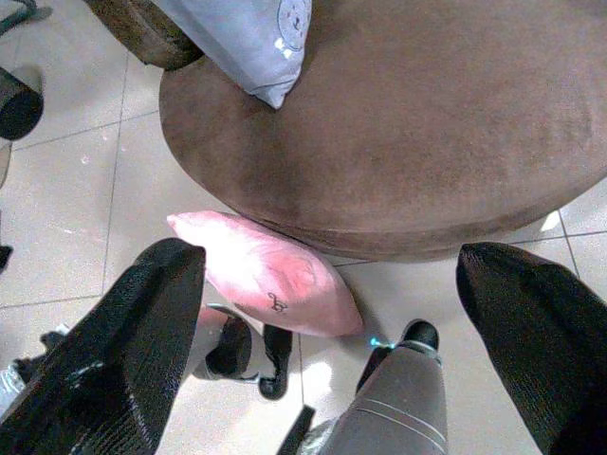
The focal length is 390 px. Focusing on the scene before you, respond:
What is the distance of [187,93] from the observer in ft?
2.06

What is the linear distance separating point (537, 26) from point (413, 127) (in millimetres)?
191

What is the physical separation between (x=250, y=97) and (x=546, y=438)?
0.53 meters

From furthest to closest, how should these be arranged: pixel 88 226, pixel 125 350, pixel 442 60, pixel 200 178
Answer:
1. pixel 88 226
2. pixel 200 178
3. pixel 442 60
4. pixel 125 350

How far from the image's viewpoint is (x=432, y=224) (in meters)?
0.43

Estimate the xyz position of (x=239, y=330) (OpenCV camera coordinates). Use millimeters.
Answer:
(-89, 151, 545)

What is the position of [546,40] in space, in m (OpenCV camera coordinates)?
(0.279, -0.209, 0.442)

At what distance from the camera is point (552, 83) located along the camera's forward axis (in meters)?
0.42

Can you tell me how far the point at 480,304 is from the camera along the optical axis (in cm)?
9.5

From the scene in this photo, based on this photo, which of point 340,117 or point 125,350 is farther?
point 340,117

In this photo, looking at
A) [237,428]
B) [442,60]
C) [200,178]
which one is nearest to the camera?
[442,60]

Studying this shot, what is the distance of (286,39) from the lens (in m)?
0.49

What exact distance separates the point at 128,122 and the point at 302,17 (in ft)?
2.66

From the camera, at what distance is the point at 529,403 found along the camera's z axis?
0.08 meters

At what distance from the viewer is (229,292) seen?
1.734ft

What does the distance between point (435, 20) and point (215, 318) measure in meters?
0.48

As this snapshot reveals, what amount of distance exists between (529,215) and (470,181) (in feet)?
0.43

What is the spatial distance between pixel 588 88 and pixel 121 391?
51.9 cm

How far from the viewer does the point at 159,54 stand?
2.054 ft

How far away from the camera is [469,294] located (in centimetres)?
10.0

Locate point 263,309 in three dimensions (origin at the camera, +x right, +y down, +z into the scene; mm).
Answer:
(-54, 118, 529)

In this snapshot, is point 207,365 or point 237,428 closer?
point 207,365

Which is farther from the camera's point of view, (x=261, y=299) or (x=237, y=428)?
(x=237, y=428)
